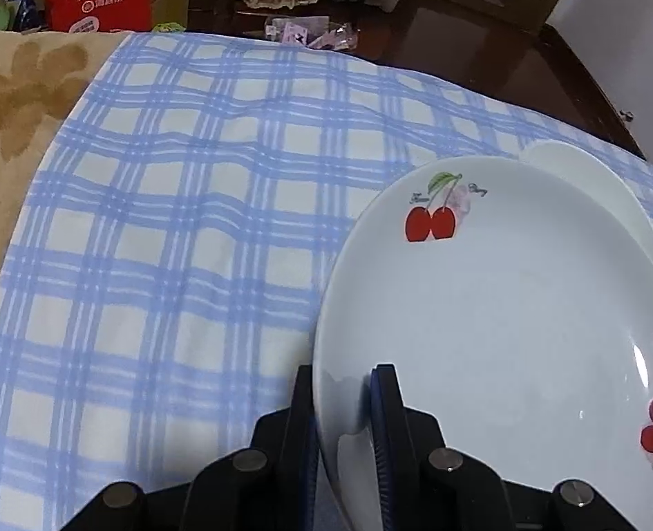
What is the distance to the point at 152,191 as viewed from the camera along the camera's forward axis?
0.874 ft

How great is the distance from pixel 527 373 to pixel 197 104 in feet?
0.997

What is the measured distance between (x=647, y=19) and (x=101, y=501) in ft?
6.586

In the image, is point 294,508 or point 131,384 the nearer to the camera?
point 294,508

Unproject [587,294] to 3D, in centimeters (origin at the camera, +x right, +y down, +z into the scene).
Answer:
(12.3, 1.3, 17.4)

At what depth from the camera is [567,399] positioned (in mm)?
154

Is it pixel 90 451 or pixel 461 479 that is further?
pixel 90 451

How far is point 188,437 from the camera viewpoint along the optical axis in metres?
0.196

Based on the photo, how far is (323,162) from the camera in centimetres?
31.3

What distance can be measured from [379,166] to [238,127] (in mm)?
113

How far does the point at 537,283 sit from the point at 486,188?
0.159ft

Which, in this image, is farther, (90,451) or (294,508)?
(90,451)

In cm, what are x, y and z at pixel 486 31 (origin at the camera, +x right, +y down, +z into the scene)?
(72.5, -108.6, 165.4)

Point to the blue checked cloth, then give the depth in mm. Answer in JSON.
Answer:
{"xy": [187, 248], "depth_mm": 251}

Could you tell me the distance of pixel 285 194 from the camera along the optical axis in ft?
0.955

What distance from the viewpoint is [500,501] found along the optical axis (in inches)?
2.47

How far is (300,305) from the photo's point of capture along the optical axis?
0.252 meters

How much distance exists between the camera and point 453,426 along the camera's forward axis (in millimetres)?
134
